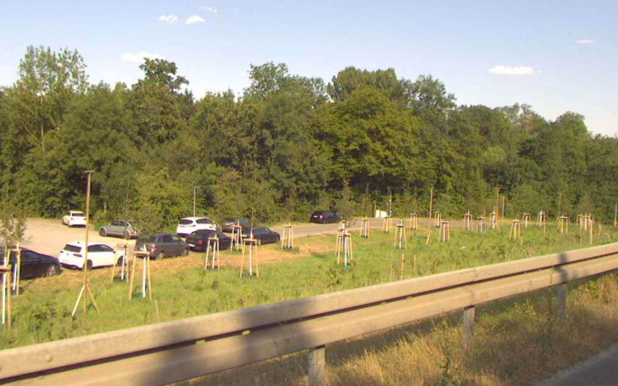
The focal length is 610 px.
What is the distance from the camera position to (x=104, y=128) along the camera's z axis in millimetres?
54376

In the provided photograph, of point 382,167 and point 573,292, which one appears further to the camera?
point 382,167

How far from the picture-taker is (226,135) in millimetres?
60824

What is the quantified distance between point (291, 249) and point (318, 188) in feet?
83.6

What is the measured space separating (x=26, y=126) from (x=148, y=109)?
1408 centimetres

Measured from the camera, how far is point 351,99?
80.7 m

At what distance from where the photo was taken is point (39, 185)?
58.2m

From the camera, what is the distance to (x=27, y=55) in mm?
60371

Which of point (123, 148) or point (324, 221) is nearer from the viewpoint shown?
point (123, 148)

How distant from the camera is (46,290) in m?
25.7

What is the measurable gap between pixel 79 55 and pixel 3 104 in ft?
35.7

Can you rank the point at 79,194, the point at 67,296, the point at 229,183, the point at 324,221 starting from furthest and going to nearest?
the point at 324,221
the point at 229,183
the point at 79,194
the point at 67,296

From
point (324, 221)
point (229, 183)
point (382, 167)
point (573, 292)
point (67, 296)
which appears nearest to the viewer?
point (573, 292)

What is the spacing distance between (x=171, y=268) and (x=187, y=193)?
65.0 feet

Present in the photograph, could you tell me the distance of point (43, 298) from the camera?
24.3m

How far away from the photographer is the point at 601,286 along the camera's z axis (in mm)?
8091

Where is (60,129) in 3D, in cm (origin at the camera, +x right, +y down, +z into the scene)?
(-2427, -598, 5670)

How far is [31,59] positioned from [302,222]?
33.8 metres

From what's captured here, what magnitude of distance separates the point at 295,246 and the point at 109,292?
2413 cm

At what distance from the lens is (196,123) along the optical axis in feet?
211

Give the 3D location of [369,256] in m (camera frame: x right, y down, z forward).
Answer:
(3.47, 3.67, 37.26)

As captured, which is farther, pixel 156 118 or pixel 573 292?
pixel 156 118

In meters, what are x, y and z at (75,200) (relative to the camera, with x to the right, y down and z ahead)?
(-23.18, 0.79, 57.88)
